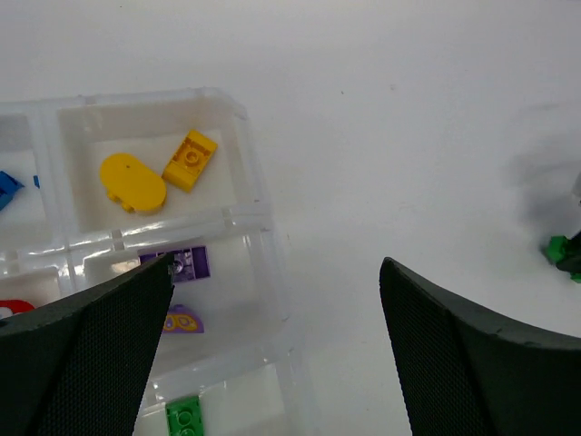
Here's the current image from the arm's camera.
The green lego at <184, 418>, left of the hand or right of it?
[a] right
[b] left
[b] left
